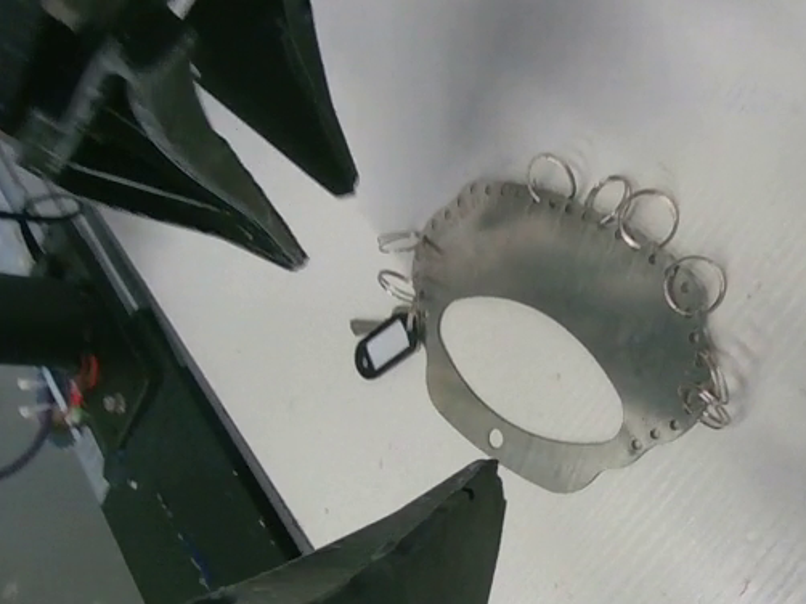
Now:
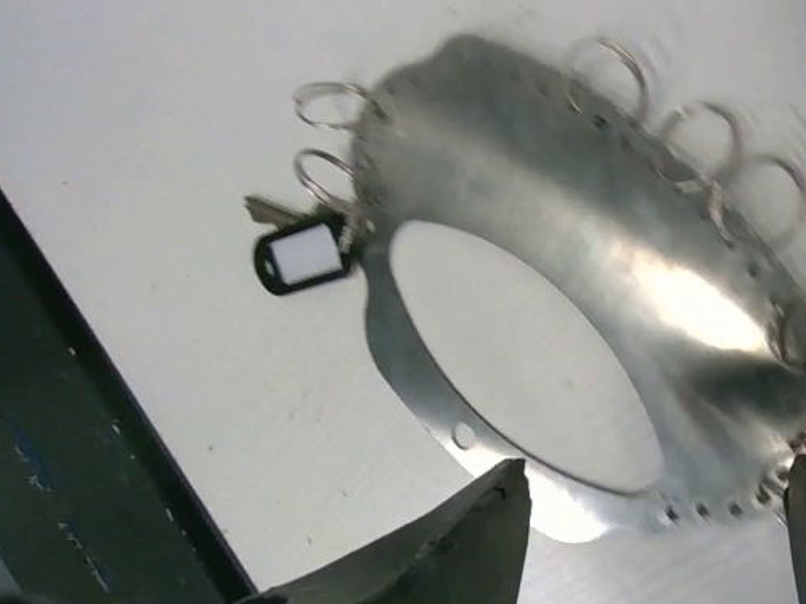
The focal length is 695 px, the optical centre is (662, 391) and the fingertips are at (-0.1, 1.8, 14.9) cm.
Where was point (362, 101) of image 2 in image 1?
[418, 238]
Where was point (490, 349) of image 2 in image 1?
[507, 370]
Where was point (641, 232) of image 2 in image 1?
[586, 261]
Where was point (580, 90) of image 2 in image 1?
[539, 191]
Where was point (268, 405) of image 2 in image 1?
[366, 463]
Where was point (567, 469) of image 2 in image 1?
[563, 438]
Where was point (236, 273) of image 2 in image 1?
[344, 375]
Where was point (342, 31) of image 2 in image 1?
[405, 203]
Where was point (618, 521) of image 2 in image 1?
[603, 465]
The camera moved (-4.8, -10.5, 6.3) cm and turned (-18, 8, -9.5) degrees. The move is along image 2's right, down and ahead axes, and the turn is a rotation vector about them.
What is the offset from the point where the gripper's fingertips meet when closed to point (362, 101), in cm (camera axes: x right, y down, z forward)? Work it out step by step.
Same point in image 1: (418, 238)
Lens distortion: small
With the camera's turn undone = (418, 238) rotated by (18, -8, 9.5) degrees = (312, -95)
Shift in y = -95 - 101 = -196 px
Pixels from centre = -95 - 391 = -486 px
Depth = (focal length × move down - pixels from centre × move ahead) / shift = (695 × (-10.5) - (-486) × 6.3) / (-196) = (-7297.5 - (-3061.8)) / (-196) = -4235.7 / (-196) = 21.6 cm
Right of the camera = (x - centre x) × depth / focal length = (362 - 662) × 21.6 / 695 = -9.3 cm
Down from the camera = (y - centre y) × depth / focal length = (101 - 391) × 21.6 / 695 = -9.0 cm
Offset = (right, down, depth) - fingertips = (-9.3, -9.0, 21.6) - (-0.1, 1.8, 14.9) = (-9.2, -10.8, 6.7) cm
Between the fingers? no
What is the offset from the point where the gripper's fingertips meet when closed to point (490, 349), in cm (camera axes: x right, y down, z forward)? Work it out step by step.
Same point in image 1: (507, 370)
Lens distortion: small
With the camera's turn undone = (507, 370) rotated by (18, -8, 9.5) degrees = (412, 98)
Shift in y = 98 - 349 = -251 px
Pixels from centre = 98 - 391 = -293 px
Depth = (focal length × move down - pixels from centre × move ahead) / shift = (695 × (-10.5) - (-293) × 6.3) / (-251) = (-7297.5 - (-1845.9)) / (-251) = -5451.6 / (-251) = 21.7 cm
Right of the camera = (x - centre x) × depth / focal length = (490 - 662) × 21.7 / 695 = -5.4 cm
Down from the camera = (y - centre y) × depth / focal length = (349 - 391) × 21.7 / 695 = -1.3 cm
Offset = (right, down, depth) - fingertips = (-5.4, -1.3, 21.7) - (-0.1, 1.8, 14.9) = (-5.3, -3.1, 6.8) cm
Between the fingers? no
